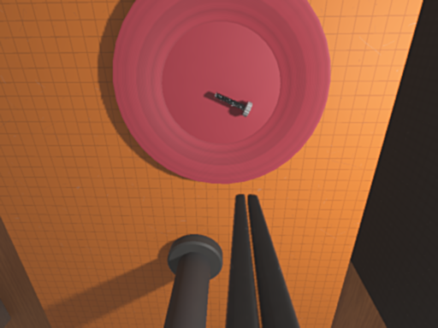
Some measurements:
Depth check: is the point at (323, 2) in front of the point at (221, 206) from the camera's point of view?
A) No
B) Yes
Answer: B
distance camera the bolt at (235, 103)
A) 15.4 centimetres
B) 30.7 centimetres
Answer: B
How far is the point at (117, 311) from me, looking through this camera?
A) 51.0 centimetres
B) 84.7 centimetres
Answer: A
Which one is farther, camera-wise: the plate at (230, 62) or the point at (425, 262)?
A) the plate at (230, 62)
B) the point at (425, 262)
Answer: B
Say how far the bolt at (235, 103) is from the plate at (230, 62).
A) 4.7 centimetres
B) 9.8 centimetres
Answer: A
Report the depth difference of the point at (420, 44) with respect to the point at (87, 229).
A) 26.2 centimetres
B) 14.7 centimetres
C) 83.4 centimetres
D) 46.7 centimetres
Answer: A
Could you estimate how far the point at (25, 229) is from the camera?
A) 42.7 centimetres
B) 86.9 centimetres
Answer: A
